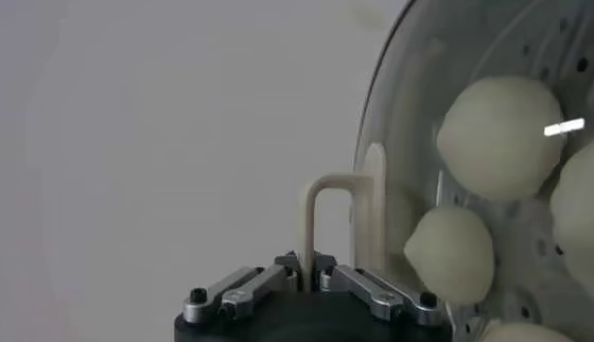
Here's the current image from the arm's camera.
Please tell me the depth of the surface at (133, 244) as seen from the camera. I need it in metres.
0.517 metres.
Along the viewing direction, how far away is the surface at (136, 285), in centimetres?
50.8 centimetres.
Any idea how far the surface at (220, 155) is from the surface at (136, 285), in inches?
9.0 inches.
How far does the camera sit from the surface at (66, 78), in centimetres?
55.1 centimetres.
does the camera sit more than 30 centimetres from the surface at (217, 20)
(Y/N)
Y.
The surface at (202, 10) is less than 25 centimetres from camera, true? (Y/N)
N.
